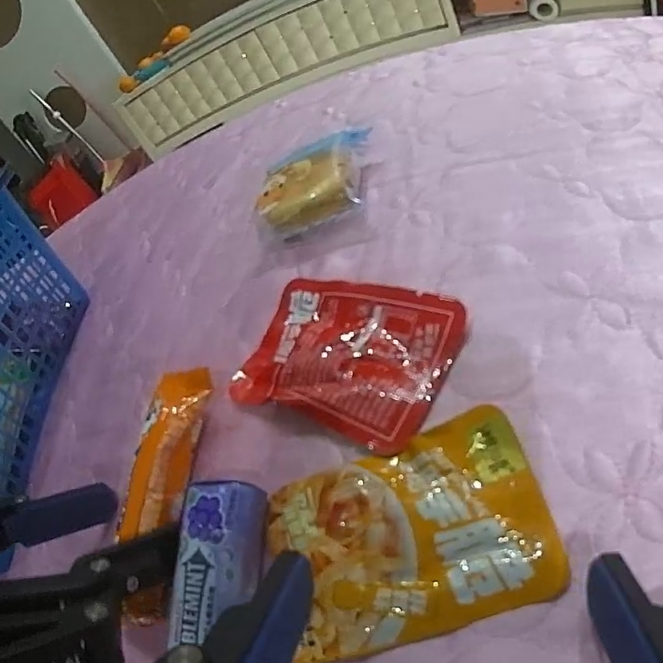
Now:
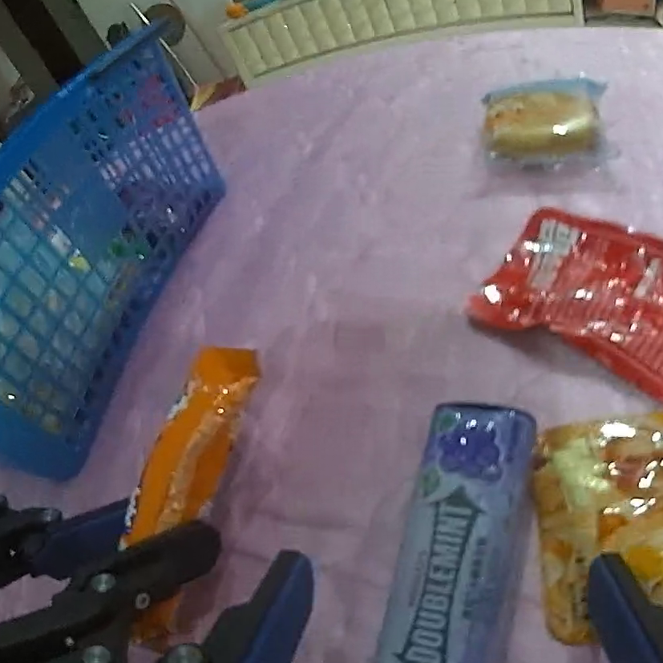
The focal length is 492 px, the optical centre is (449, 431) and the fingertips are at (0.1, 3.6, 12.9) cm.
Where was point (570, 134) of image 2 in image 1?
[321, 197]
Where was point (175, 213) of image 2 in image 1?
[49, 333]
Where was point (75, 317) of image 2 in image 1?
out of view
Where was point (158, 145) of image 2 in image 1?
[26, 274]
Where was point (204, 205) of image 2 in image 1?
[73, 319]
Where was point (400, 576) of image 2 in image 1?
[171, 620]
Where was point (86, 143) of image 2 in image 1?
out of view
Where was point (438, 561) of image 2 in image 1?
[188, 607]
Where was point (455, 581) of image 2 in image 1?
[198, 621]
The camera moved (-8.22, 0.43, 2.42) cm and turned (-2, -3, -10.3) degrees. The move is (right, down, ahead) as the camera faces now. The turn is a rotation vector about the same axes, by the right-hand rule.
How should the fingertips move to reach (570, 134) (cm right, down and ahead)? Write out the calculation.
Match in image 1: (321, 197)
Lens distortion: too large to triangulate
Depth by eye ≈ 18.3 cm
Right of the camera ≈ 5.3 cm
Down from the camera ≈ -13.1 cm
From the fingertips = (right, down, depth) - fingertips = (5.3, -13.1, 18.3) - (0.1, 3.6, 12.9) = (5.2, -16.7, 5.4) cm
Between the fingers? no
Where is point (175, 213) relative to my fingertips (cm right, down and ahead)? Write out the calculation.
Match in image 1: (49, 333)
Lens distortion: too large to triangulate
Depth by eye ≈ 22.3 cm
Right of the camera ≈ -15.2 cm
Down from the camera ≈ -12.1 cm
From the fingertips = (right, down, depth) - fingertips = (-15.2, -12.1, 22.3) - (0.1, 3.6, 12.9) = (-15.3, -15.7, 9.4) cm
Between the fingers? no
